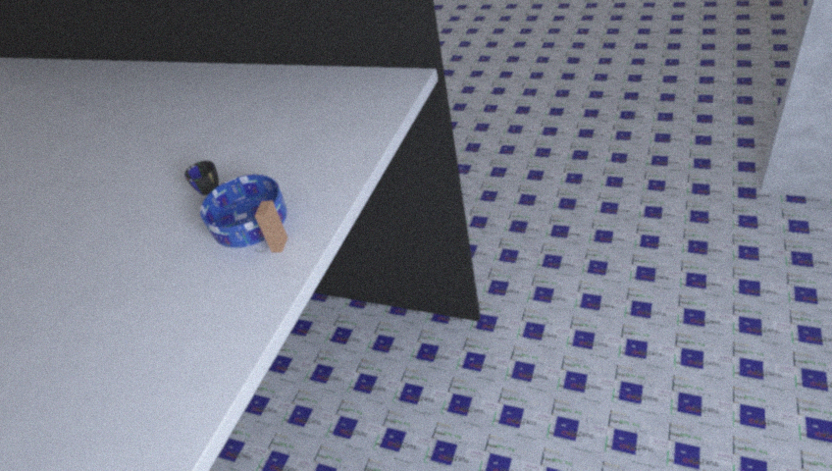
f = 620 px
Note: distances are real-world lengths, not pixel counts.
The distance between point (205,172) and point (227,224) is 159 millimetres.
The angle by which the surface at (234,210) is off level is 0°.
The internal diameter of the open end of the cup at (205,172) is 54 millimetres.
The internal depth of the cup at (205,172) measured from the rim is 40 millimetres.
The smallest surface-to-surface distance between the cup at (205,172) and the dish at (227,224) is 51 millimetres.
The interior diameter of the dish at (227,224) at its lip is 134 millimetres.
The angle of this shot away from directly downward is 47°.
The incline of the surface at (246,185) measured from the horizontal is 88°.
